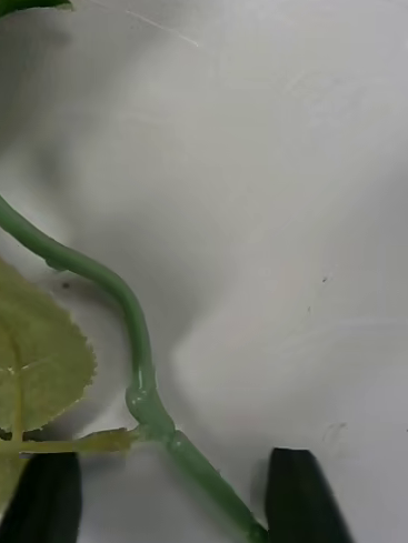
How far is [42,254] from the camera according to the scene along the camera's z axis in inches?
3.72

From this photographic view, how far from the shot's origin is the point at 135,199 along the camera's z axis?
0.320 ft

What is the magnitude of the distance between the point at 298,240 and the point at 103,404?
0.060 metres

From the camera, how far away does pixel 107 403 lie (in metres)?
0.103

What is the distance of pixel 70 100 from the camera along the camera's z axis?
3.67 inches

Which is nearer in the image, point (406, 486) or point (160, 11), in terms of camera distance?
point (160, 11)

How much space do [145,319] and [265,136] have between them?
5.0cm

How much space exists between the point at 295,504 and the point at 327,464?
27 millimetres

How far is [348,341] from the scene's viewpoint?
0.351 ft

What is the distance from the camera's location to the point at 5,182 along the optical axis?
94mm

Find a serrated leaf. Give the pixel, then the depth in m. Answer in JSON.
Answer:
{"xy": [8, 335], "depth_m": 0.076}

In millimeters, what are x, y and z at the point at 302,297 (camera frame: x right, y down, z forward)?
(23, 6, 104)

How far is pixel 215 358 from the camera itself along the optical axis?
105 mm

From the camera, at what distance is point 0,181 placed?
0.094m

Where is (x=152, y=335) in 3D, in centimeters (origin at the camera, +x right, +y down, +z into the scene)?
(-1.2, 1.5, 10.2)

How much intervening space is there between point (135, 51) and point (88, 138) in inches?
0.86
